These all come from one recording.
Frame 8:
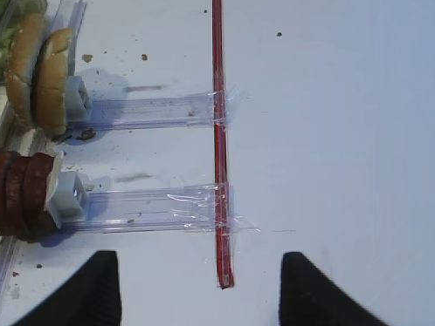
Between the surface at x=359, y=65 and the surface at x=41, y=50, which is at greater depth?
the surface at x=359, y=65
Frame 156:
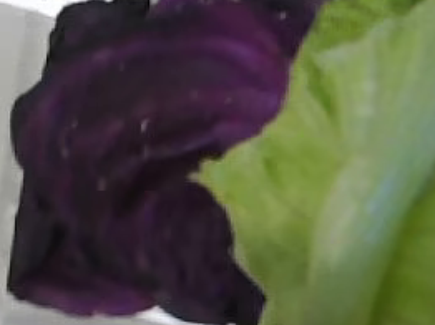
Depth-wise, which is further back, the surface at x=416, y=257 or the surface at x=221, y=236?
the surface at x=221, y=236
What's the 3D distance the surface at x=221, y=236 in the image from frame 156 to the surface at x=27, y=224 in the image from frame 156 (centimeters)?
approx. 7.7 cm
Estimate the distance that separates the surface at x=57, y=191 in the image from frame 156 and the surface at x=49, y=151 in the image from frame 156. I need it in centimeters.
approx. 1.2 cm
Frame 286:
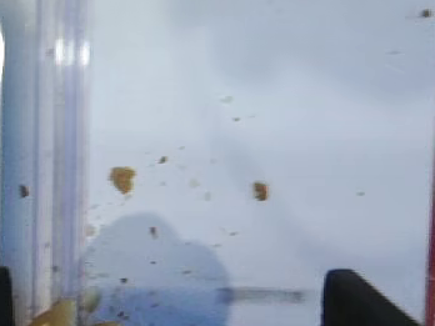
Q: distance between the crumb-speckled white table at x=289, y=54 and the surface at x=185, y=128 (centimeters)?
approx. 5.6 cm
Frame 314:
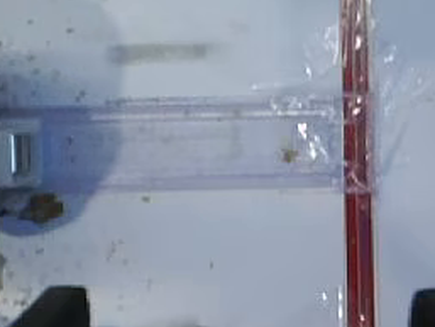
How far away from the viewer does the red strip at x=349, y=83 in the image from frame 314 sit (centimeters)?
approx. 31.7 cm
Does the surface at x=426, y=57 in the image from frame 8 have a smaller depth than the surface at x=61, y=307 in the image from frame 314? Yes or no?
no
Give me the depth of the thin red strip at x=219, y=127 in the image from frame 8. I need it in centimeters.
approx. 39.2 cm
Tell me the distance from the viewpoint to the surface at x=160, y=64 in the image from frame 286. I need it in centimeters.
approx. 27.2 cm
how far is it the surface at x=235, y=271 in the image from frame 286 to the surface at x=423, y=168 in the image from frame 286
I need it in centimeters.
approx. 9.4 cm
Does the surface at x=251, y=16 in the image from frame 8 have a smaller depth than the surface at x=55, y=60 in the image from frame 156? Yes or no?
no
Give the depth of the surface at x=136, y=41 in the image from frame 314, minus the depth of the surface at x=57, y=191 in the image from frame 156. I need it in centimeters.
8.2 cm
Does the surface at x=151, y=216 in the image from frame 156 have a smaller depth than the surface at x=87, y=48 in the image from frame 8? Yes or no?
yes
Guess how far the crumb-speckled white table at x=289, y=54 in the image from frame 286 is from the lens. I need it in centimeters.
approx. 27.1 cm
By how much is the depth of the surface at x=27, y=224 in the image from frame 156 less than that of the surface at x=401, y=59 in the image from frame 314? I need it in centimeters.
5.0 cm
